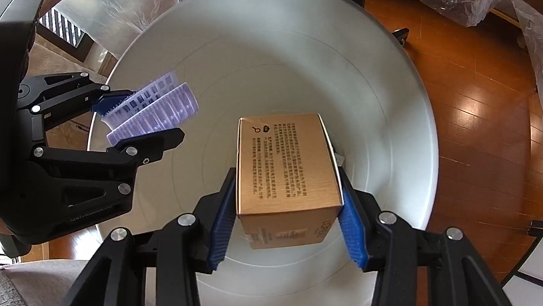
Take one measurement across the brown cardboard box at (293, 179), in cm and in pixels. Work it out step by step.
Physical size ≈ 4.5 cm
Edge pixels: (236, 184), (337, 176)
Apparent size = sqrt((337 - 236)^2 + (184 - 176)^2) = 101 px
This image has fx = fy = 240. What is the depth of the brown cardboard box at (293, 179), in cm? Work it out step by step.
Depth = focal length * physical size / apparent size = 240 * 4.5 / 101 = 10.7 cm
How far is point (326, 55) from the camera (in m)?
0.196
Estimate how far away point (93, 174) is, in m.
0.091
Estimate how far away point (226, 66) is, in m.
0.242
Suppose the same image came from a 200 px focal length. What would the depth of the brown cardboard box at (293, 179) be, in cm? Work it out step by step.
Depth = focal length * physical size / apparent size = 200 * 4.5 / 101 = 8.9 cm
